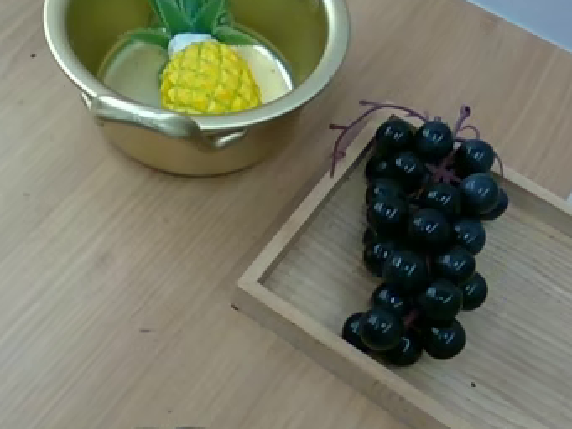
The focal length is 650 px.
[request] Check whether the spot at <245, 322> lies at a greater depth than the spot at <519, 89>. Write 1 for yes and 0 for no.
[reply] 0
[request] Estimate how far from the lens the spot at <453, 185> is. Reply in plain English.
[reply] The camera is 14.8 in from the spot at <453, 185>.
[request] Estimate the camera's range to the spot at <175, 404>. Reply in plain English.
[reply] Roughly 12.4 in.
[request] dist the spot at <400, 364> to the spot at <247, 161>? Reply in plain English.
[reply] 5.8 in or so.
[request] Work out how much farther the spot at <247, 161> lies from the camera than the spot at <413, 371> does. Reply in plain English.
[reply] Estimated 2.1 in.
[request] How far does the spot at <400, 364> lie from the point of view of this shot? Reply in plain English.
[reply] Roughly 12.6 in from the viewpoint.
